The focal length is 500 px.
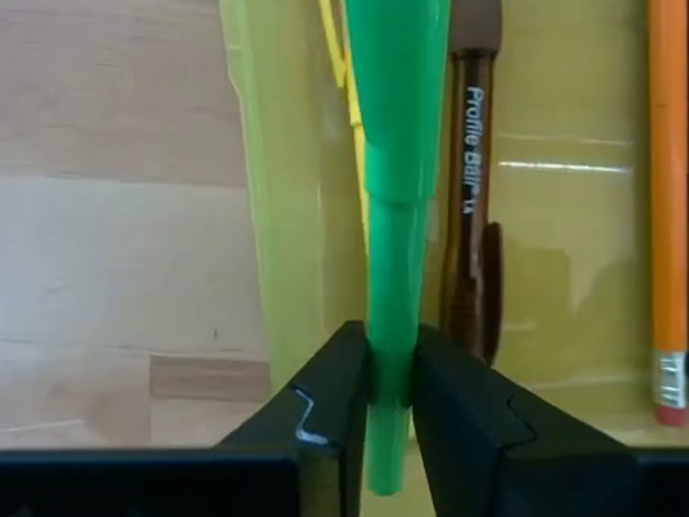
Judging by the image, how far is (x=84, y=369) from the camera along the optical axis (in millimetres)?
130

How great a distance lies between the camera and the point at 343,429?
62mm

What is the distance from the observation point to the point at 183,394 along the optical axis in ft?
0.429

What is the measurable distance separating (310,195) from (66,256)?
0.065 meters

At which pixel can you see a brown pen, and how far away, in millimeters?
(473,160), 116 millimeters

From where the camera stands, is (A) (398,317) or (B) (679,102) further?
(B) (679,102)

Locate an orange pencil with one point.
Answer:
(669, 177)

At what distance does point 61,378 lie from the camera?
0.130 m

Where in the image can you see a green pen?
[397, 147]

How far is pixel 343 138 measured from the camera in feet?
0.402

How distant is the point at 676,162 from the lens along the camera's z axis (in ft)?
0.378

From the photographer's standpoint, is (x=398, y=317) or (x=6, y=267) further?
(x=6, y=267)

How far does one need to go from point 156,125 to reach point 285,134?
0.107ft

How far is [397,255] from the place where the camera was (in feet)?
0.262

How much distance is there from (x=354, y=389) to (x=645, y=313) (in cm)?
9.2

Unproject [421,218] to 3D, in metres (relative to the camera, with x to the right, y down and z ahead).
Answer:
(0.012, -0.006, 0.078)

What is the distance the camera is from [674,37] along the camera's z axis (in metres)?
0.112

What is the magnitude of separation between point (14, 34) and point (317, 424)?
0.123 m

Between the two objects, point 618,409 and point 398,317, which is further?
point 618,409

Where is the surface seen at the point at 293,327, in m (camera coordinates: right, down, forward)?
(-0.013, 0.018, 0.129)
